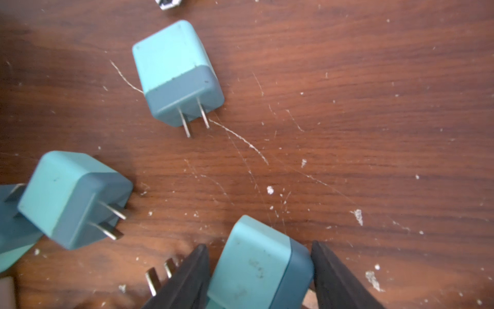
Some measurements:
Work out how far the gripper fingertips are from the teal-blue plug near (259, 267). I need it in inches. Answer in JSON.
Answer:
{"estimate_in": 0.6}
